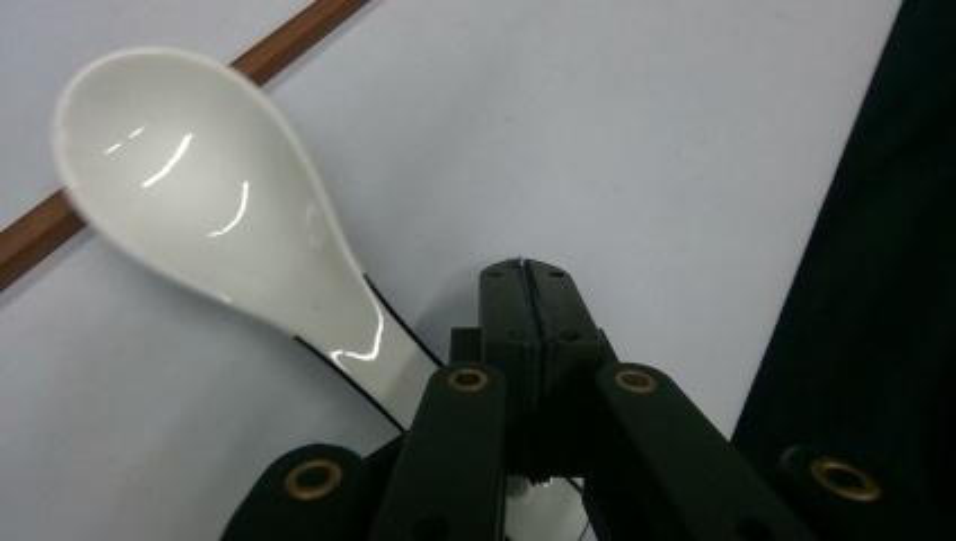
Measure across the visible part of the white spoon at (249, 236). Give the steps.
Actual size ~ 3.0 cm
Opposite edges: (212, 296), (303, 151)
Apparent size = sqrt((303 - 212)**2 + (296 - 151)**2) = 171 px
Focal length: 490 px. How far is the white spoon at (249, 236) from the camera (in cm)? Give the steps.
Depth = focal length * actual size / apparent size = 490 * 3.0 / 171 = 8.6 cm
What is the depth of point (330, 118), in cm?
12.3
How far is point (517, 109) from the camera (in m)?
0.13
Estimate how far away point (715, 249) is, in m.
0.12
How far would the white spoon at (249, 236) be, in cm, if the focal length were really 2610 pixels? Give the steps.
Depth = focal length * actual size / apparent size = 2610 * 3.0 / 171 = 45.8 cm
